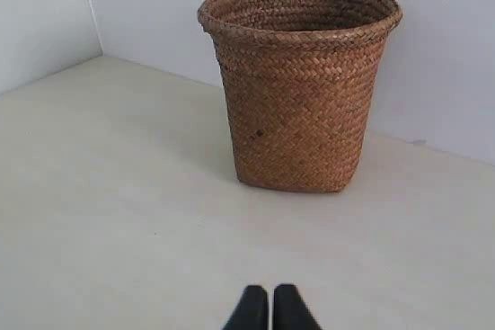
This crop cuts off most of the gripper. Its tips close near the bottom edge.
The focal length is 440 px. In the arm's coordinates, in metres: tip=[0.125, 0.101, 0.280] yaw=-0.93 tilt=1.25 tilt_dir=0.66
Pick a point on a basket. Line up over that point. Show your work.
Basket: at (299, 94)
Spot straight below the gripper: below the picture
Offset right in the picture ≈ 0.026 m
Offset up in the picture ≈ 0.420 m
Picture right, in the arm's axes = (cos(yaw), sin(yaw)) = (cos(-0.93), sin(-0.93)) = (0.598, -0.802)
Picture up, in the arm's axes = (-sin(yaw), cos(yaw)) = (0.802, 0.598)
Move = offset right · picture right + offset up · picture up = 0.026 · (0.598, -0.802) + 0.420 · (0.802, 0.598) = (0.352, 0.230) m
Goal = tip + move = (0.125, 0.101) + (0.352, 0.230) = (0.477, 0.331) m
Distance to move = √(0.352² + 0.230²) = 0.420 m
Lined up to begin with (within 0.02 m)? 0.420 ≥ 0.02, so no
